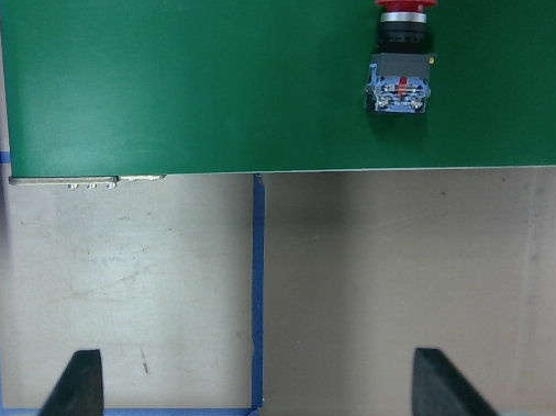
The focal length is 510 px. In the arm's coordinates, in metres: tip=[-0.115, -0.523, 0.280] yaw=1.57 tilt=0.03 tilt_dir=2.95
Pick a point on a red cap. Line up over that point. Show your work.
Red cap: at (401, 1)
Spot straight below the gripper: (237, 214)
Gap right in the picture ~ 0.110 m
Gap up in the picture ~ 0.157 m
Picture right, in the arm's axes = (cos(yaw), sin(yaw)) = (cos(1.57), sin(1.57)) = (0.001, 1.000)
Picture up, in the arm's axes = (-sin(yaw), cos(yaw)) = (-1.000, 0.001)
Move = gap right * picture right + gap up * picture up = 0.110 * (0.001, 1.000) + 0.157 * (-1.000, 0.001) = (-0.157, 0.110) m
New position = tip + move = (-0.115, -0.523) + (-0.157, 0.110) = (-0.272, -0.413) m
Length of the move = sqrt((-0.157)**2 + 0.110**2) = 0.192 m
Lined up to begin with (within 0.02 m)? 0.192 >= 0.02, so no
